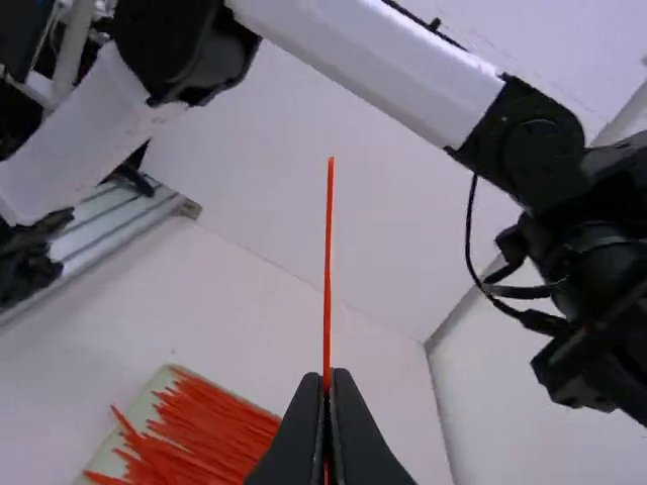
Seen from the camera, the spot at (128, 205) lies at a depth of 74 centimeters.
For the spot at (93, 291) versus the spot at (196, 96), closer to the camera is the spot at (196, 96).
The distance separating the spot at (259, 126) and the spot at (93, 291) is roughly 44 centimeters.
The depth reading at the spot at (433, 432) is 72 centimeters.
